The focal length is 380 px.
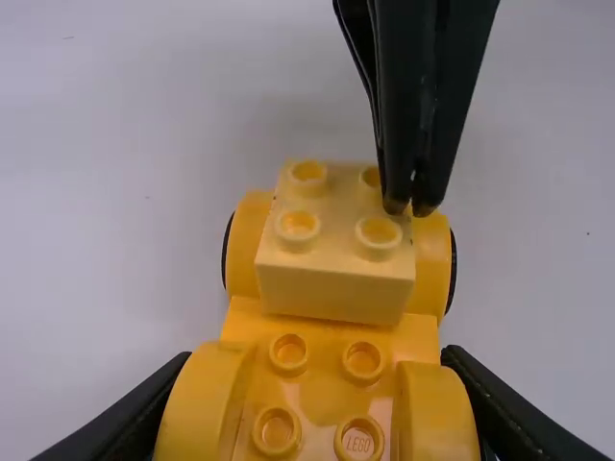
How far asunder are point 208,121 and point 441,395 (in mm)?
153

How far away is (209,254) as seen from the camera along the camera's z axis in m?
0.127

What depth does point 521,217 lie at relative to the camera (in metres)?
0.138

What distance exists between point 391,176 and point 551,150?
0.131m

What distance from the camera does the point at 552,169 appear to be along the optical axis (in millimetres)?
155

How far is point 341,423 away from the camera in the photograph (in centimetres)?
7.5

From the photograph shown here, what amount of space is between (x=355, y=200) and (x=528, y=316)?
70 mm

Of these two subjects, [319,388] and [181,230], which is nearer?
[319,388]

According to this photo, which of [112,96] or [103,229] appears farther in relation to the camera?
[112,96]

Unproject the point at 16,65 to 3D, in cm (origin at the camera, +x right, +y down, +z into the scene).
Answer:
(-16.5, -9.3, 20.6)

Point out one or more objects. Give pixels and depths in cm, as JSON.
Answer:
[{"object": "pale yellow square plastic block", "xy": [332, 294], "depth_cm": 8.1}]

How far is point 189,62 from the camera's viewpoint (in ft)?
0.684

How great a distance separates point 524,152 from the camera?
0.531ft

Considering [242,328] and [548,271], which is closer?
[242,328]

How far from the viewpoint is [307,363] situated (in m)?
0.083

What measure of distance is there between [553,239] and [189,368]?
0.414 ft

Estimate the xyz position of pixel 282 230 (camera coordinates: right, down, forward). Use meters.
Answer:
(-0.007, -0.001, 0.079)

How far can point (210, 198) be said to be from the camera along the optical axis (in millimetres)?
144
